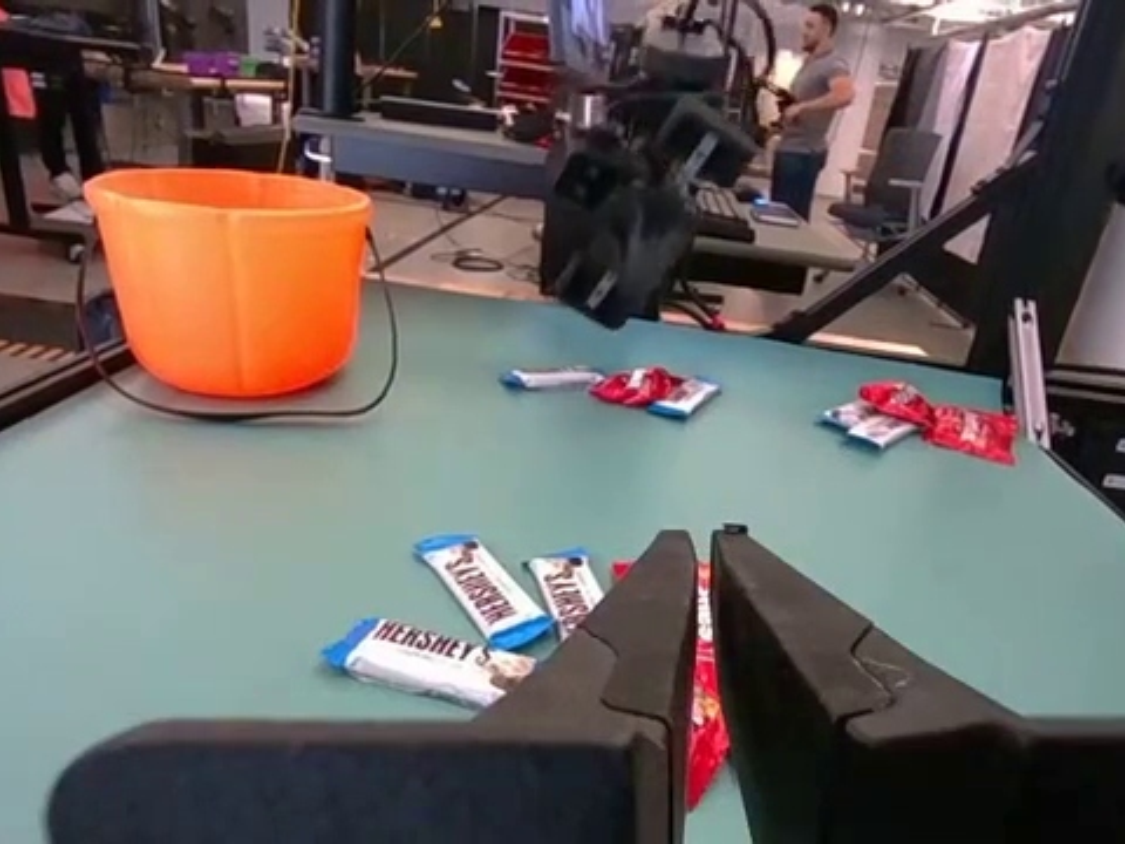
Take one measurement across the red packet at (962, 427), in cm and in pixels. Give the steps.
Real size ≈ 6.6 cm
Opposite edges: (935, 420), (1012, 440)
Apparent size = √((1012 - 935)² + (440 - 420)²) = 80 px
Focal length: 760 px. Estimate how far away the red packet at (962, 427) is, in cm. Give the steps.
Depth = focal length × real size / apparent size = 760 × 6.6 / 80 = 62.7 cm
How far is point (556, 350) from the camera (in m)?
0.69
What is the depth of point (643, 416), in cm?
58.9
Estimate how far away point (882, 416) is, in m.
0.65
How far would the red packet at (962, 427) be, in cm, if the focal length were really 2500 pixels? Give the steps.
Depth = focal length × real size / apparent size = 2500 × 6.6 / 80 = 206.2 cm
